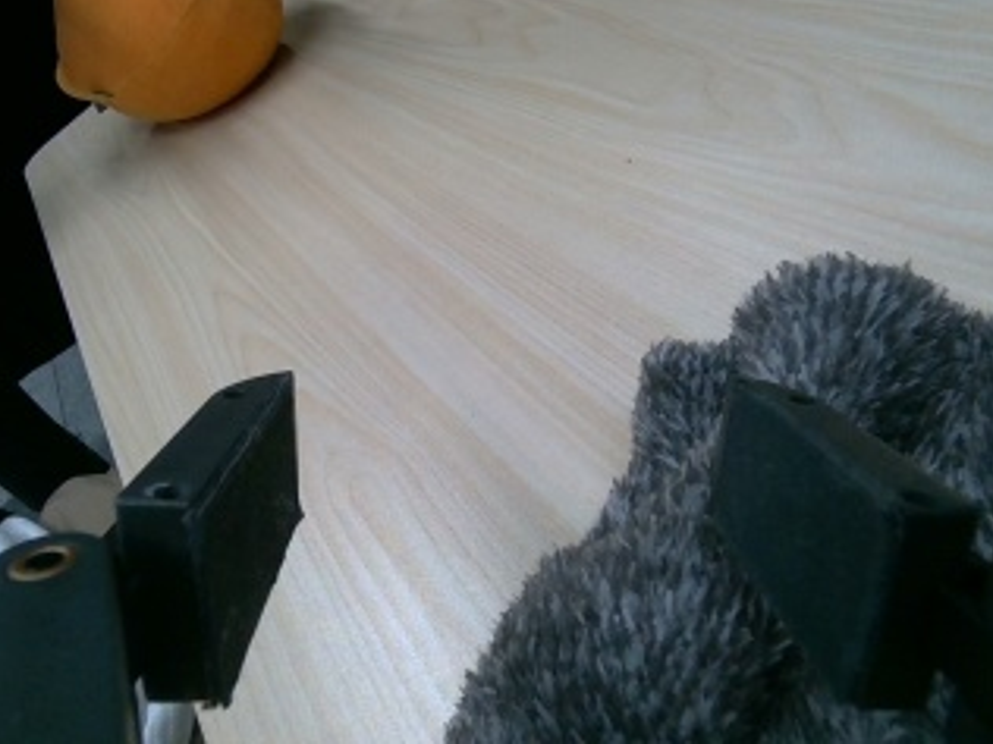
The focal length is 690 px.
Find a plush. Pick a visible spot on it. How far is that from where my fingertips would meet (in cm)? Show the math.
Where the fingertips would meet: pixel (493, 407), depth: about 11.2 cm
Plush: pixel (164, 48), depth: about 36.5 cm
Ahead = object depth - fingertip depth = 36.5 - 11.2 = 25.3 cm
Right of the fingertips: about -15.6 cm
Down from the fingertips: about -17.8 cm
Straight-line distance = sqrt(ahead^2 + right^2 + down^2) = sqrt(25.3^2 + (-15.6)^2 + (-17.8)^2) = 34.6 cm
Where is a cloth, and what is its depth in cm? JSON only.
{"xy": [642, 654], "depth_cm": 9.8}
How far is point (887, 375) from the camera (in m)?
0.115
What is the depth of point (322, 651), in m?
0.174
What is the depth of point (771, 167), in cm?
19.6
